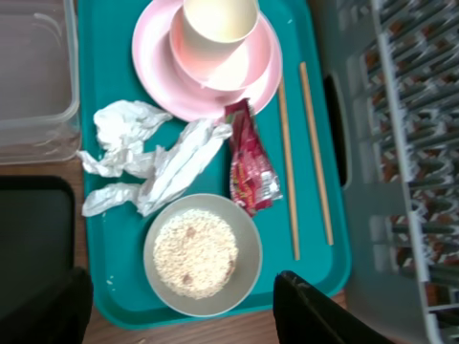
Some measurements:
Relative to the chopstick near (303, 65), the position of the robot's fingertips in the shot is lower.
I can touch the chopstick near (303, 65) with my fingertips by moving 6.3 inches to the right, 0.8 inches up and 14.5 inches forward.
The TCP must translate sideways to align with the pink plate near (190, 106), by 0.3 inches to the right.
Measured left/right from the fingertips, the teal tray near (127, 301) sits 2.4 inches to the left.
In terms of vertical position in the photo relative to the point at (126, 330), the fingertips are further up.
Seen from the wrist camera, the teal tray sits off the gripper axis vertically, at 7.8 inches down.
